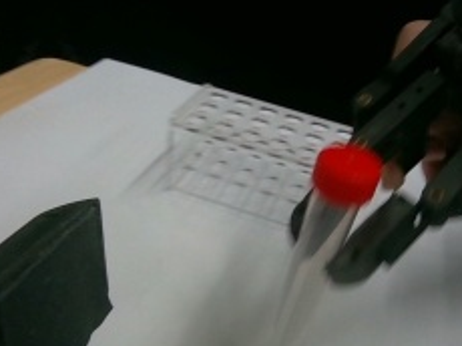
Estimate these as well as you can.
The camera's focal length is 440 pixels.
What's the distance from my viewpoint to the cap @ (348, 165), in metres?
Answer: Approximately 0.134 metres
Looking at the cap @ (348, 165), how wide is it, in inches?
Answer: Approximately 0.8 inches
